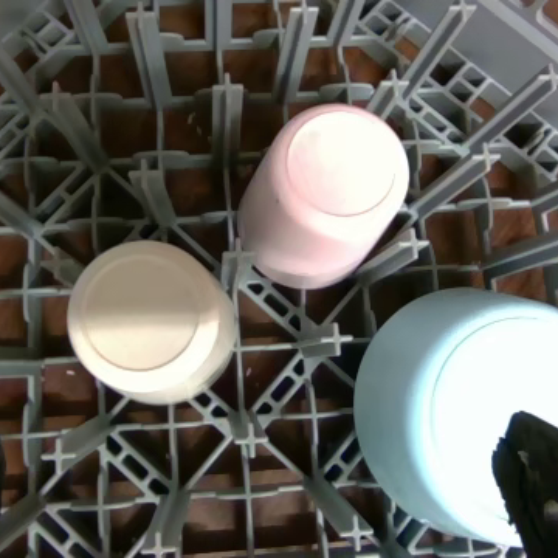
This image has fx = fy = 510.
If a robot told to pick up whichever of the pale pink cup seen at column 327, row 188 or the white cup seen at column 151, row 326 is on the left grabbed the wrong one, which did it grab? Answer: The pale pink cup.
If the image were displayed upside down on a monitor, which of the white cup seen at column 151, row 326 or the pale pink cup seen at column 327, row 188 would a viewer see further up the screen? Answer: The white cup.
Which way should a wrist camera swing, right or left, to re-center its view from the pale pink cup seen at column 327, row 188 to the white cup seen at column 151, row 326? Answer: Left.
